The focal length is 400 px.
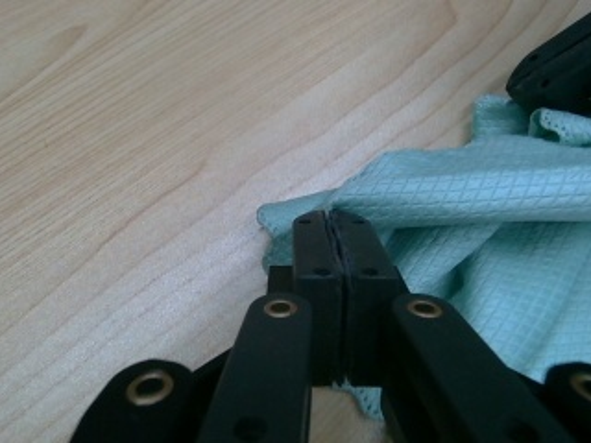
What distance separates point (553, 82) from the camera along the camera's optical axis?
0.120 m

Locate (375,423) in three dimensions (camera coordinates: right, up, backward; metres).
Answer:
(0.021, -0.054, -0.107)

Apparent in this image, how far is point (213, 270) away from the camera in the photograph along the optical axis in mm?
125

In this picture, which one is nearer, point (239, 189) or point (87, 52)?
point (239, 189)

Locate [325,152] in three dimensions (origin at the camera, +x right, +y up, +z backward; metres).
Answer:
(0.011, 0.025, -0.144)

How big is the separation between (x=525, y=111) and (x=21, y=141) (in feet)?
0.575

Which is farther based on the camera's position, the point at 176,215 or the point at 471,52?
the point at 471,52

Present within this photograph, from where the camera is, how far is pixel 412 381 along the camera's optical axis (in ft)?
0.205

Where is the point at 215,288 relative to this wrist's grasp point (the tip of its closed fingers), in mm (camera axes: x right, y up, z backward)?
(-33, -14, -10)

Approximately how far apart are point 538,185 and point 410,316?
56 millimetres

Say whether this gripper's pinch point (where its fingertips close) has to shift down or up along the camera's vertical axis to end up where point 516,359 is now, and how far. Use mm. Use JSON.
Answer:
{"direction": "down", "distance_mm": 25}

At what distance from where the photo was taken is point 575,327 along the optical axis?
0.326 feet

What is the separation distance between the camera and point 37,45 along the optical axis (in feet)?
0.549

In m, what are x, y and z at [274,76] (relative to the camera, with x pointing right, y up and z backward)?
(-0.009, 0.058, -0.160)

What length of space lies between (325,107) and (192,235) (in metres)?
0.070

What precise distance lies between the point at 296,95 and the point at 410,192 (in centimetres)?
8.4

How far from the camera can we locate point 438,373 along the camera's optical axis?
55mm

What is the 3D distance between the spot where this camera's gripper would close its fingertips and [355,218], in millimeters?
21

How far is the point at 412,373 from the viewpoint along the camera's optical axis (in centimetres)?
6.2

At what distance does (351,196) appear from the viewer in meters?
0.094

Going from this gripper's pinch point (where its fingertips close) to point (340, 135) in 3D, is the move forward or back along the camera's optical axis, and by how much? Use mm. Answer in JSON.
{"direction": "forward", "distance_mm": 35}

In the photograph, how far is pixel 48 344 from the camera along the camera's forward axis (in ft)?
0.378

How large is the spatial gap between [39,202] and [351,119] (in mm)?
115

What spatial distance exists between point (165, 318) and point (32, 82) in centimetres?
11.6

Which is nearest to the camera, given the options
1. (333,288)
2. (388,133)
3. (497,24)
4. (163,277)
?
(333,288)

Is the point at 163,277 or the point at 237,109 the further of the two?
the point at 237,109

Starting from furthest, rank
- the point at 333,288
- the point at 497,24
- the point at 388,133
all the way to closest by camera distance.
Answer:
the point at 497,24 → the point at 388,133 → the point at 333,288
